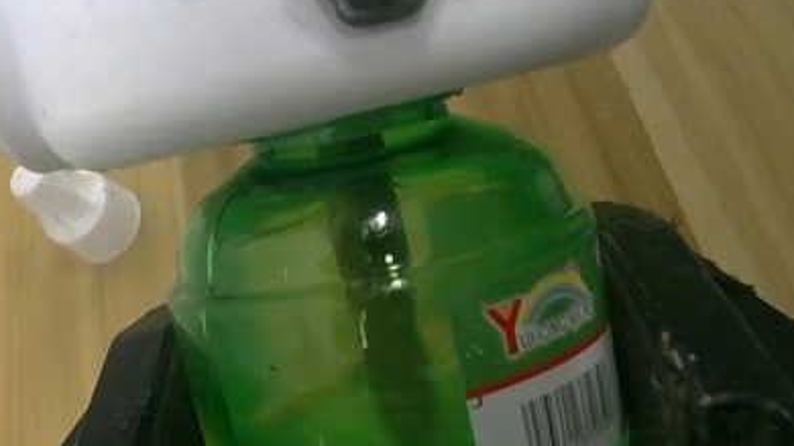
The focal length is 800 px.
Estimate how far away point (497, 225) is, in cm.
7.3
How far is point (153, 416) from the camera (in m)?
0.074
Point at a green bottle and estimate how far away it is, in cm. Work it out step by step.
Pixel: (387, 304)
Endpoints: (191, 381), (603, 293)
Size in pixels = √((603 − 191)² + (381 − 293)²) = 421 px
Actual size ≈ 4.1 cm
Depth = focal length × actual size ÷ size in pixels = 800 × 4.1 ÷ 421 = 7.8 cm
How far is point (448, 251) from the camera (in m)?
0.072
